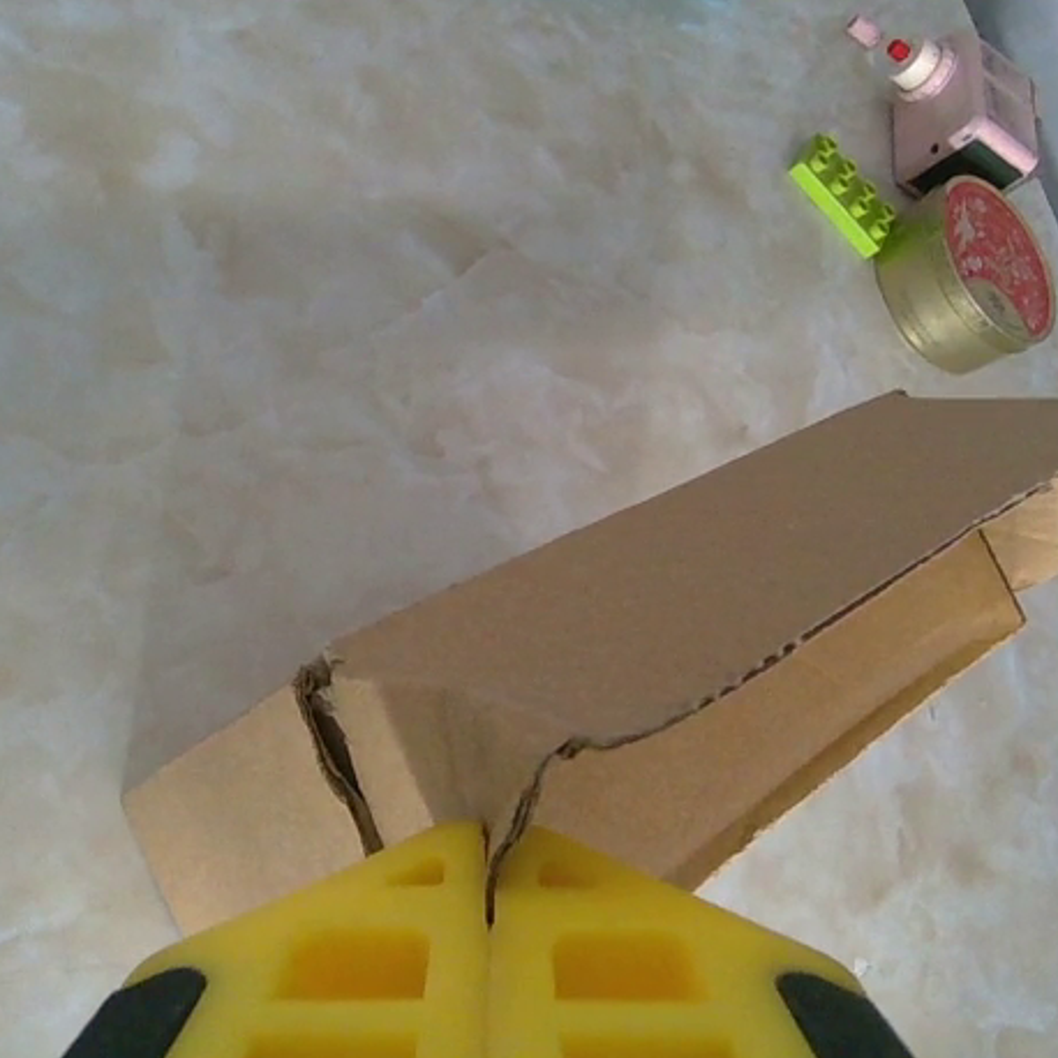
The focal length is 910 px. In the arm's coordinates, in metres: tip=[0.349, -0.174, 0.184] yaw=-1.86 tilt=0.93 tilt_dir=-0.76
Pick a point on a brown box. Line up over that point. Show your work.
Brown box: pixel (647, 682)
Spot straight below the gripper: (162, 871)
Gap right in the picture ~ 0.005 m
Gap up in the picture ~ 0.018 m
Picture right, in the arm's axes = (cos(yaw), sin(yaw)) = (cos(-1.86), sin(-1.86)) = (-0.285, -0.958)
Picture up, in the arm's axes = (-sin(yaw), cos(yaw)) = (0.958, -0.285)
Move = gap right * picture right + gap up * picture up = 0.005 * (-0.285, -0.958) + 0.018 * (0.958, -0.285) = (0.016, -0.010) m
Goal = tip + move = (0.349, -0.174) + (0.016, -0.010) = (0.365, -0.184) m
Length of the move = sqrt(0.016**2 + (-0.010)**2) = 0.019 m
Lined up to begin with (within 0.02 m)? 0.019 < 0.02, so yes
